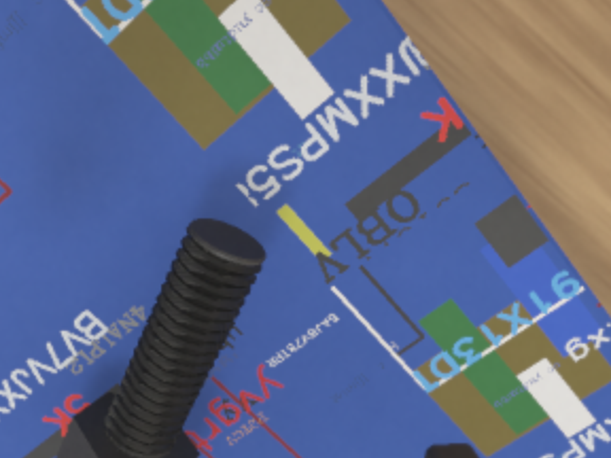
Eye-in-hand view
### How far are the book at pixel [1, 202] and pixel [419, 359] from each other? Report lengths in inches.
3.7 in

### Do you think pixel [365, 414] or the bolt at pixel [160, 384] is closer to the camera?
The bolt at pixel [160, 384]

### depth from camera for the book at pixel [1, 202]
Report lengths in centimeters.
14.8 cm

